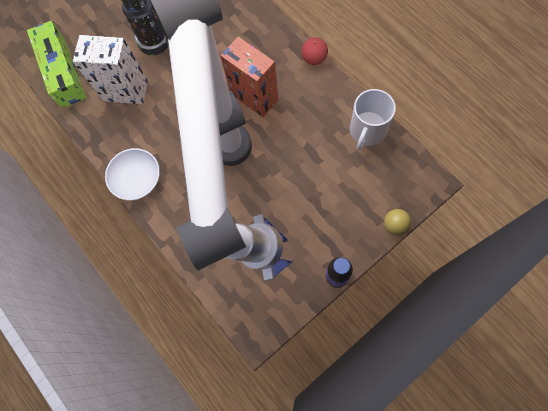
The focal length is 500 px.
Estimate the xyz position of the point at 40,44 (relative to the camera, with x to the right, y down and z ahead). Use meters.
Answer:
(-0.557, -0.385, 1.191)

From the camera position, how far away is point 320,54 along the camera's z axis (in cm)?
116.5

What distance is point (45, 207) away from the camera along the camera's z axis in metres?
1.795

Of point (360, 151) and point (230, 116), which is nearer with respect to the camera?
point (230, 116)

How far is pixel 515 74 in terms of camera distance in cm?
191.6

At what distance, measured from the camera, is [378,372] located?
2.186ft

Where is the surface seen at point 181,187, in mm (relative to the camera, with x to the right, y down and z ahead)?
(-210, -42, 1140)

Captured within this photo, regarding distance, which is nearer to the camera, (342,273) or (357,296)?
(342,273)

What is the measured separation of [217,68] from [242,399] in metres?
1.192

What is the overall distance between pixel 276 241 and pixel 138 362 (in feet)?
2.592

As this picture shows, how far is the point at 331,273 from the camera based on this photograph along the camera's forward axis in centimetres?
96.4

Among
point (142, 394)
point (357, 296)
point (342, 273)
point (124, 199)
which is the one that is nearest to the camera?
point (342, 273)

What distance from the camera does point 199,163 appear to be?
68.6 centimetres

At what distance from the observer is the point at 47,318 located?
107.4 cm

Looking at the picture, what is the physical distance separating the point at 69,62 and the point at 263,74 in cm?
51.1

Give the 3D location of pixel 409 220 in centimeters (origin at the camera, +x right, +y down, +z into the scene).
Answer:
(28.3, 3.1, 104.0)

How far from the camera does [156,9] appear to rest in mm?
632

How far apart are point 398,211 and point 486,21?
1.340 metres

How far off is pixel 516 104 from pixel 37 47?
5.355ft

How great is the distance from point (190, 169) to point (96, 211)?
1.281 m

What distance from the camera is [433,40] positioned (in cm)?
197.9

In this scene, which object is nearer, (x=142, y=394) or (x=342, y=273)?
(x=342, y=273)

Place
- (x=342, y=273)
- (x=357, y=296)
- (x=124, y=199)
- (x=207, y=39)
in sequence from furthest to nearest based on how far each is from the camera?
(x=357, y=296) > (x=124, y=199) > (x=342, y=273) > (x=207, y=39)
